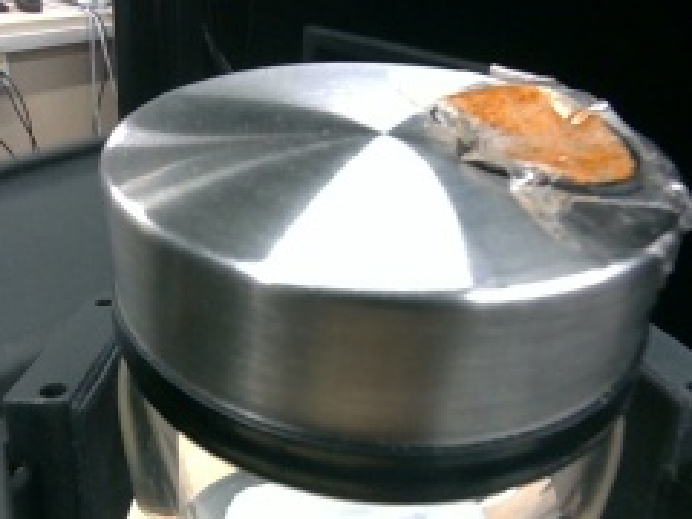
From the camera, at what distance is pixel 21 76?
1523 millimetres

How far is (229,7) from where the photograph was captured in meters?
1.355

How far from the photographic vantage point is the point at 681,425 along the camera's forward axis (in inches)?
2.96

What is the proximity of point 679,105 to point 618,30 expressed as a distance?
5.52 inches

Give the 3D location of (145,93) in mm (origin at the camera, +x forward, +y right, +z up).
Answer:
(1396, -456, 376)

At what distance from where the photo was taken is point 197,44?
1.347 m

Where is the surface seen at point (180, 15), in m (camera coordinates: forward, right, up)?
(1.296, -0.348, 0.509)

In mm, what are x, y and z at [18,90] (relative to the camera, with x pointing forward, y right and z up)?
(1532, -832, 429)

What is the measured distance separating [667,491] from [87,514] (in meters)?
0.069

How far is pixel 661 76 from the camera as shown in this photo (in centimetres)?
87.9

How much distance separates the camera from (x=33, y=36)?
1495 mm

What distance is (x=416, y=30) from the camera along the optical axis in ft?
3.800

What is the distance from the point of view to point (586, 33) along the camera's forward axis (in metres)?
0.950

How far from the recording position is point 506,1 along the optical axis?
3.390 ft
